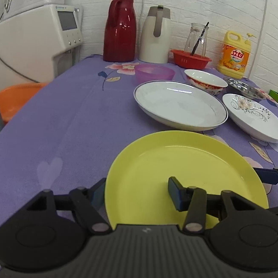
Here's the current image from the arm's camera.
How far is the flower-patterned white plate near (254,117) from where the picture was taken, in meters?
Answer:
The depth is 0.314m.
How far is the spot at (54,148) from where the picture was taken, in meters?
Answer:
The depth is 0.195m.
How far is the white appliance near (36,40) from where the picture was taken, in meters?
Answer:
The depth is 0.443m.
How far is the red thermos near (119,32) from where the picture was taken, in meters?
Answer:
The depth is 0.520m.
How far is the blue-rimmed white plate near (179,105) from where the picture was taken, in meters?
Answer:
The depth is 0.304m.
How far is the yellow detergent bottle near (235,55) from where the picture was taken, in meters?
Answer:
The depth is 0.579m.
